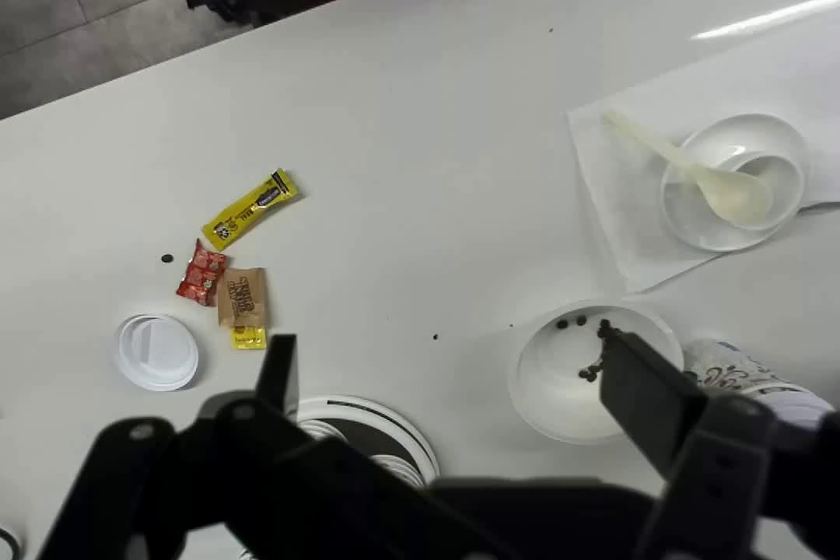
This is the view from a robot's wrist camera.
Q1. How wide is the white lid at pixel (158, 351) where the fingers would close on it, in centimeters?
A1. about 9.1 centimeters

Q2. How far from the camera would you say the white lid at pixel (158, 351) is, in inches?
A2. about 24.5 inches

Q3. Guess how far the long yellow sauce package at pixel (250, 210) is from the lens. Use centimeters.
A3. about 54.5 centimeters

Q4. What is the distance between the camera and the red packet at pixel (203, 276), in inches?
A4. about 22.7 inches

